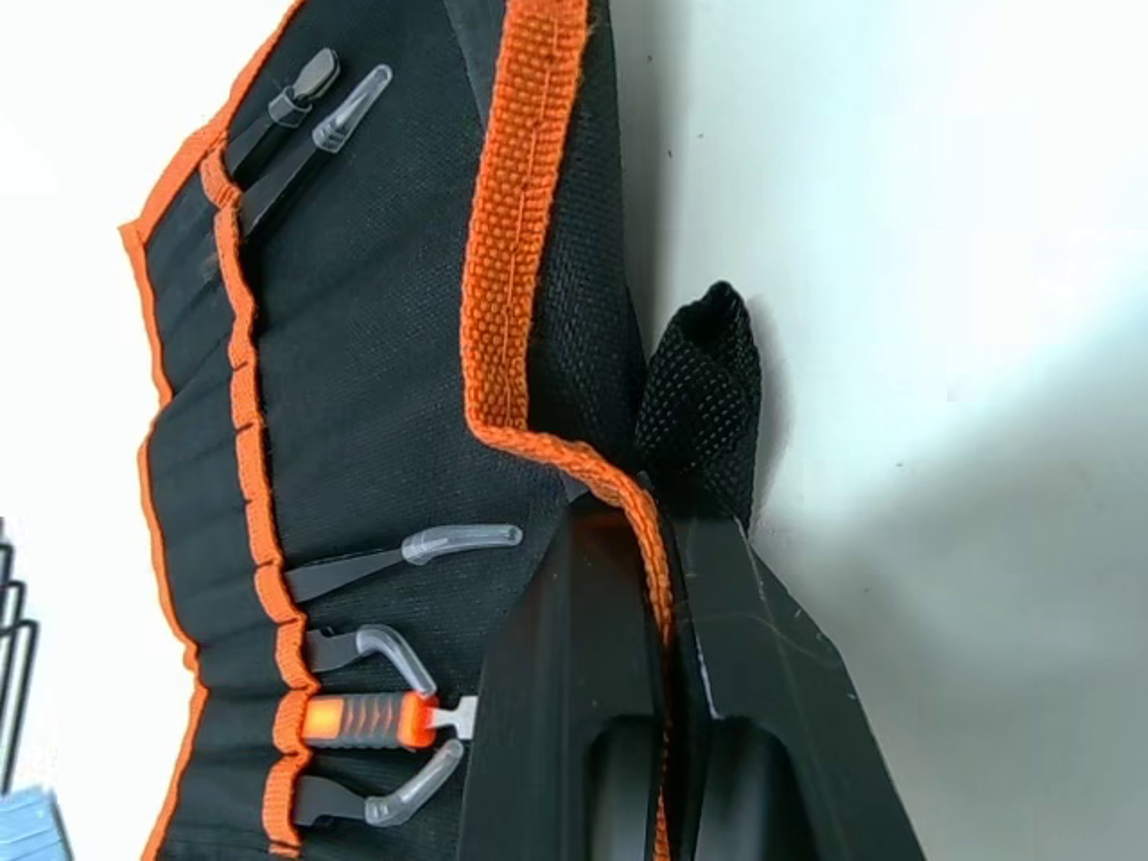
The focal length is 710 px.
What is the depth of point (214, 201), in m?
0.189
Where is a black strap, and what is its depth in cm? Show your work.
Position in the image: (704, 404)
Edge pixels: (646, 393), (759, 405)
Span in the image = sqrt((759 - 646)^2 + (405 - 393)^2) = 114 px
Actual span: about 1.4 cm
Distance = focal length * actual span / span in the image = 710 * 1.4 / 114 = 8.7 cm
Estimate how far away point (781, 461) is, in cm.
9.3
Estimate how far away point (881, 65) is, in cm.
8.6
